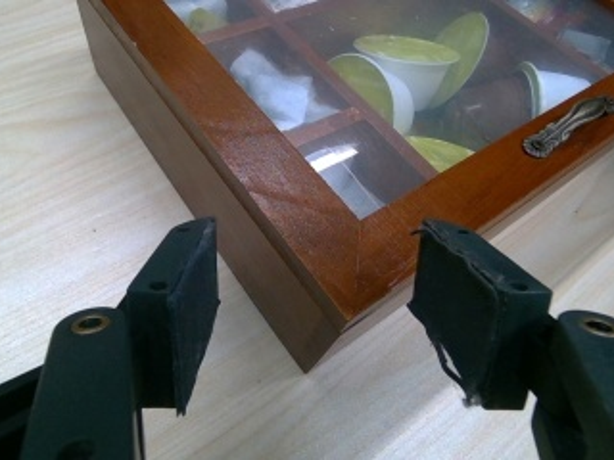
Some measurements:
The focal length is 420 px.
### how far the spot at 279,253 from the spot at 338,85
I need it in centimetres.
8

### I'd like the distance from the camera to the spot at 338,85. I need it in centimetres.
17

### Please tell me the depth of the spot at 158,311 as seen from the camera. I need it in centimetres.
7

